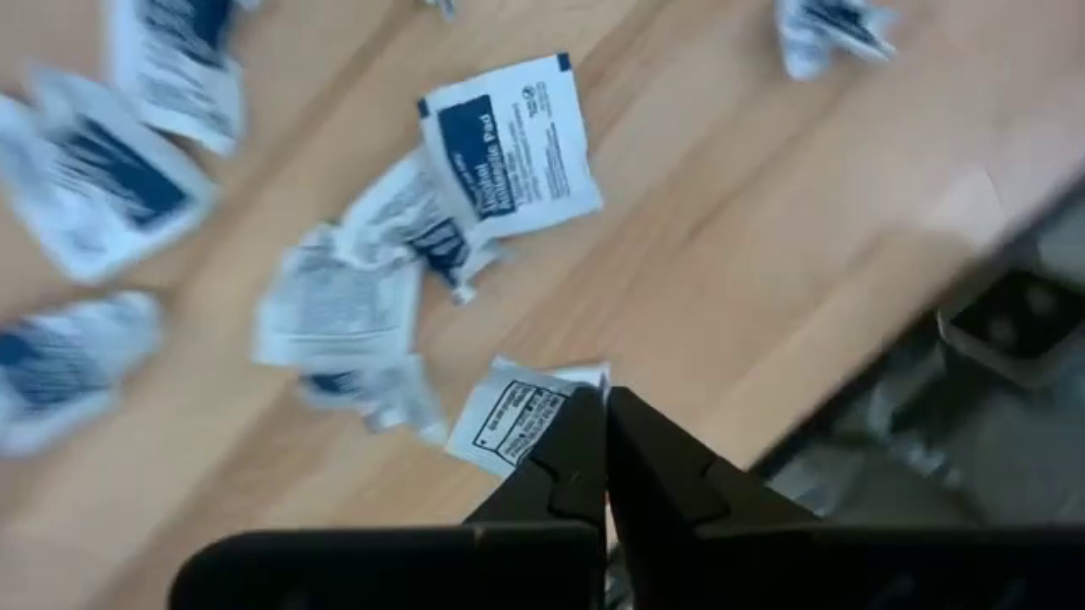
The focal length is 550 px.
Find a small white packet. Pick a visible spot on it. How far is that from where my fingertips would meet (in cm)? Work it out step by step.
Where the fingertips would meet: at (598, 406), depth ~ 11.0 cm
Small white packet: at (502, 119), depth ~ 15.8 cm
Ahead = object depth - fingertip depth = 15.8 - 11.0 = 4.8 cm
Right of the fingertips ~ -2.3 cm
Down from the fingertips ~ -7.4 cm
Distance = sqrt(ahead**2 + right**2 + down**2) = sqrt(4.8**2 + (-2.3)**2 + (-7.4)**2) = 9.1 cm
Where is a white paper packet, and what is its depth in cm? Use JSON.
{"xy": [175, 70], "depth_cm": 13.4}
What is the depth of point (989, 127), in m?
0.20
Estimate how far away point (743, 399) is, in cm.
22.9
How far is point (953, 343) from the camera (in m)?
0.23
